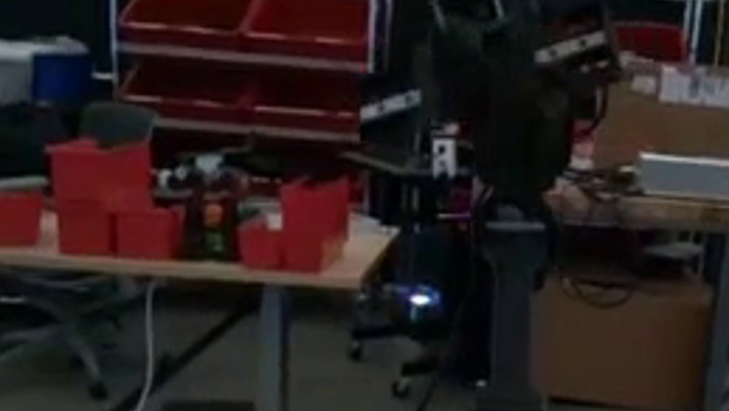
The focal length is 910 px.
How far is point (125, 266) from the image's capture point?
2.364 metres

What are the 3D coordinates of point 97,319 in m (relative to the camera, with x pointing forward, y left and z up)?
(3.872, 1.023, -0.463)

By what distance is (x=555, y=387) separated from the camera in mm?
2551

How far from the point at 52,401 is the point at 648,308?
220.3 centimetres

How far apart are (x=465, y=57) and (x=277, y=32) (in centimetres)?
410.8

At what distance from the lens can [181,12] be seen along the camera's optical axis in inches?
184.32

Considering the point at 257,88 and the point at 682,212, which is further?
the point at 257,88

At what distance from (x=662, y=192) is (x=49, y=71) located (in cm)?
276.7

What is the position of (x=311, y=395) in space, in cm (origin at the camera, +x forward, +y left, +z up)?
(354.2, 19.4, -72.6)

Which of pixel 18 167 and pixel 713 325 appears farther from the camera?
pixel 18 167

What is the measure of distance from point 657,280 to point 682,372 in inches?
11.19

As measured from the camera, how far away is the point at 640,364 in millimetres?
2494

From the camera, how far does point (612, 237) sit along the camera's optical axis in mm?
2657

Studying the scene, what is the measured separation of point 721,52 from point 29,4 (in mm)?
3570

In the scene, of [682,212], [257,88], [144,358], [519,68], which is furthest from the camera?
[257,88]

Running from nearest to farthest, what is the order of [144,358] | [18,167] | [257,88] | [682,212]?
[682,212] → [18,167] → [144,358] → [257,88]

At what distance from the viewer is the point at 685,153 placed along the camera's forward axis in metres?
2.433

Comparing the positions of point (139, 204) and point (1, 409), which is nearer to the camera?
point (139, 204)

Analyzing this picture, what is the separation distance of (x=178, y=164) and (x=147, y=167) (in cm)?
22.5

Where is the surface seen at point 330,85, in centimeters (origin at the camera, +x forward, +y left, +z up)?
(455.4, 13.2, 55.6)

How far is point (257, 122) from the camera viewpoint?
4352mm

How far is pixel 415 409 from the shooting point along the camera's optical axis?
3391mm

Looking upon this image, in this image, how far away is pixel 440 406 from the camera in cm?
336.6
